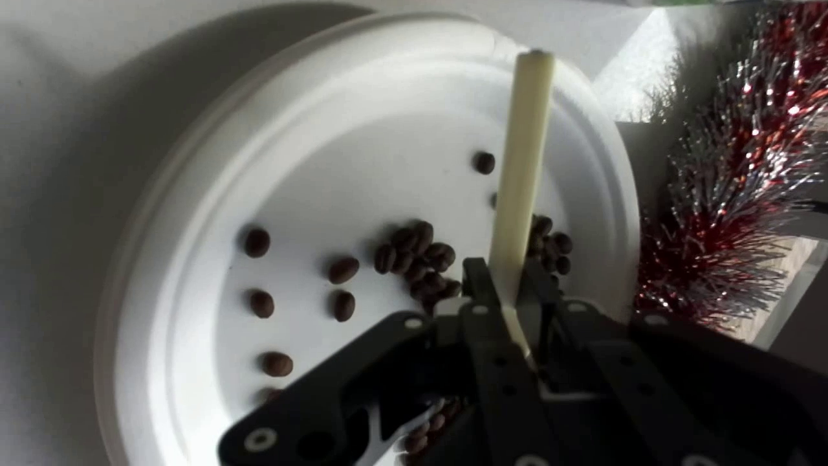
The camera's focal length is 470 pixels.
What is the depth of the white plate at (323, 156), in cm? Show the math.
True size: about 16.6 cm
Opposite edges: (95, 374), (521, 47)
Size in the image = sqrt((521 - 95)^2 + (374 - 47)^2) = 537 px
Distance from the camera = focal length * true size / size in the image = 470 * 16.6 / 537 = 14.5 cm
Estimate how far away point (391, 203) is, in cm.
17.5
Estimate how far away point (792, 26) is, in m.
0.250
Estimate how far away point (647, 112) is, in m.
0.235
